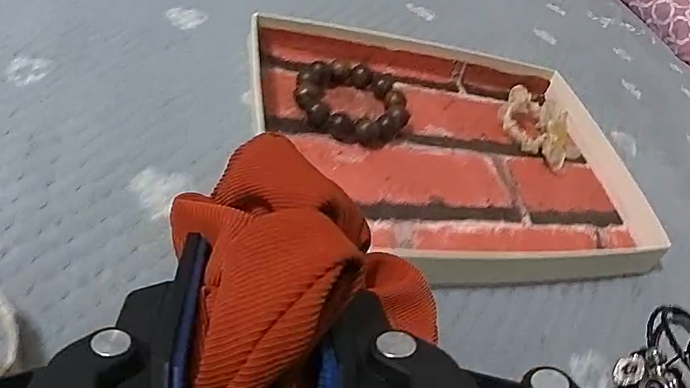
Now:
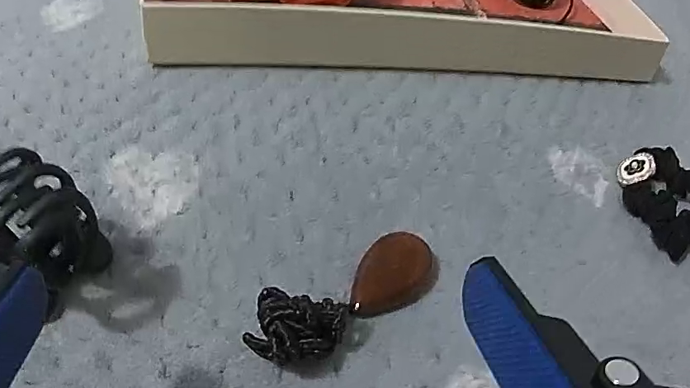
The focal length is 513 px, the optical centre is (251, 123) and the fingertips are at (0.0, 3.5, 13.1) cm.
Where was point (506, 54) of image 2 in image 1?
[546, 270]
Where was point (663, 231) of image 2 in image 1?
out of view
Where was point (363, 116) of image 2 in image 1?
[442, 335]
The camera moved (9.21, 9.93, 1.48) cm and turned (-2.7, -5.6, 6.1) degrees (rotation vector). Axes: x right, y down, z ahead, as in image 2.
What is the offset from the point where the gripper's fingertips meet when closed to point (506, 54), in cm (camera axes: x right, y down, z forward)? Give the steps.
Match in image 1: (546, 270)
Lens distortion: too large to triangulate
Estimated depth ≈ 25.4 cm
Right of the camera ≈ 14.0 cm
Down from the camera ≈ -3.8 cm
From the fingertips = (right, down, depth) − fingertips = (14.0, -3.8, 25.4) − (0.0, 3.5, 13.1) = (14.0, -7.3, 12.3) cm
Between the fingers? no
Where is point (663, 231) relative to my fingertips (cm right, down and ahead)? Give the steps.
Match in image 1: out of view, so can't triangulate
Estimated depth ≈ 17.2 cm
Right of the camera ≈ 18.7 cm
Down from the camera ≈ 4.9 cm
From the fingertips = (right, down, depth) − fingertips = (18.7, 4.9, 17.2) − (0.0, 3.5, 13.1) = (18.7, 1.4, 4.1) cm
Between the fingers? no
